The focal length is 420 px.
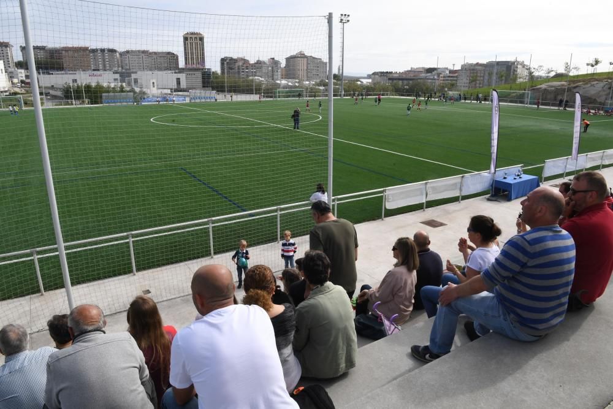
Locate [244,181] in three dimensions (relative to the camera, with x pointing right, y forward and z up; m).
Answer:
(-2.27, 15.61, 0.86)

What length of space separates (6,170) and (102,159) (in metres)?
3.76

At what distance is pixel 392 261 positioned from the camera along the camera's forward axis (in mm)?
8688

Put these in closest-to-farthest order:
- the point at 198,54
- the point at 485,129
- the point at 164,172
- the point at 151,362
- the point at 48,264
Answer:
1. the point at 151,362
2. the point at 198,54
3. the point at 48,264
4. the point at 164,172
5. the point at 485,129

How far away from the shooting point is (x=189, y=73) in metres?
7.32

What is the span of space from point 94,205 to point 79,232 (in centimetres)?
247

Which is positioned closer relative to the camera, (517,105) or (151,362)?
(151,362)

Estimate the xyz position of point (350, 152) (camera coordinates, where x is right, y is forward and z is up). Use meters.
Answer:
(2.24, 21.66, 2.63)

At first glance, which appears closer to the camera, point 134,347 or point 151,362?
point 134,347

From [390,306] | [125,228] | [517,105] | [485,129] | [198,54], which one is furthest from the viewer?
[517,105]

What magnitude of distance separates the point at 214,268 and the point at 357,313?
348cm

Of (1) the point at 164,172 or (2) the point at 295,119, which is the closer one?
(1) the point at 164,172

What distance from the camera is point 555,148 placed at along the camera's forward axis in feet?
80.1

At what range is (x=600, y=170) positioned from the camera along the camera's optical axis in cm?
1723

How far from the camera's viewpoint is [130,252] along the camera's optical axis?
7.67 metres

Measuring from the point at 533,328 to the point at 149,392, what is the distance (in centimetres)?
300

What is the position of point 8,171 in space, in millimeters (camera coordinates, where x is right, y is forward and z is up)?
(-12284, 17484, 1364)

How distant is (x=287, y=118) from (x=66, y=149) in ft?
51.4

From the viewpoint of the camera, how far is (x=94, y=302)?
23.1 ft

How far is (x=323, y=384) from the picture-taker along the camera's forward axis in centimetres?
360

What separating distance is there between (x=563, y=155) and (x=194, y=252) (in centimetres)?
2084

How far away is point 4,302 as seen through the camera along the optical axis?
716 cm

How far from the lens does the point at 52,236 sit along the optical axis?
10688 mm
